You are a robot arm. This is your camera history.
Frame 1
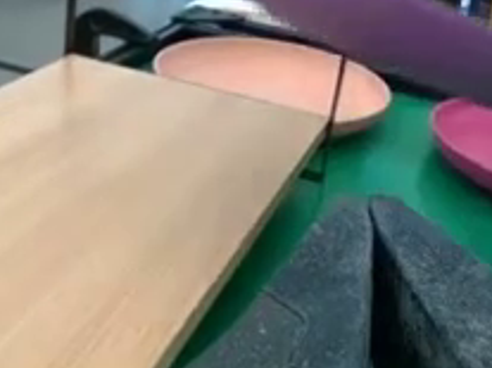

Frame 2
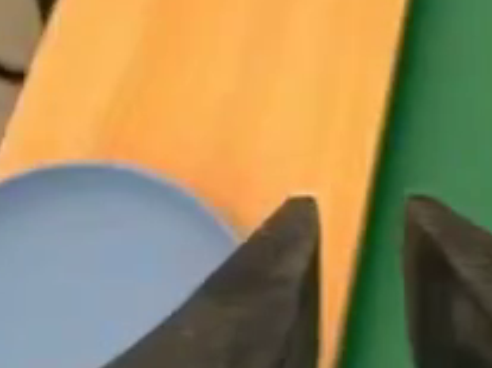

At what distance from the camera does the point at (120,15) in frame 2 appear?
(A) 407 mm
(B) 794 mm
(A) 407 mm

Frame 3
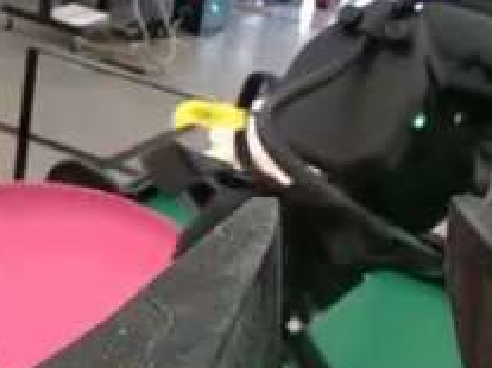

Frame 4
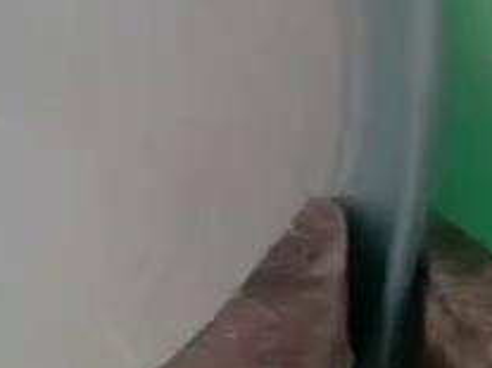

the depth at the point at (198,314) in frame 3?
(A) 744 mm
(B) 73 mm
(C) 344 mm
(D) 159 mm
(B) 73 mm

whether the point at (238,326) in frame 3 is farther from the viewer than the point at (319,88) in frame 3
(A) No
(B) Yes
(A) No

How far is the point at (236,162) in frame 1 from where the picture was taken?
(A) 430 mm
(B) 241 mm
(A) 430 mm

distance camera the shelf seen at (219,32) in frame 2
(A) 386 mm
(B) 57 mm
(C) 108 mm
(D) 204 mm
(A) 386 mm

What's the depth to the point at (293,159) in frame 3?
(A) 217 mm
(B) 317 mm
(B) 317 mm

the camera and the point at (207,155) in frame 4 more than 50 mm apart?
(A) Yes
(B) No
(A) Yes

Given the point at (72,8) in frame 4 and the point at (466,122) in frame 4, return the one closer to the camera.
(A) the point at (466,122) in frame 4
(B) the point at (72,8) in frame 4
(A) the point at (466,122) in frame 4

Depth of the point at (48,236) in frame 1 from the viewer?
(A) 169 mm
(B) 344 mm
(B) 344 mm

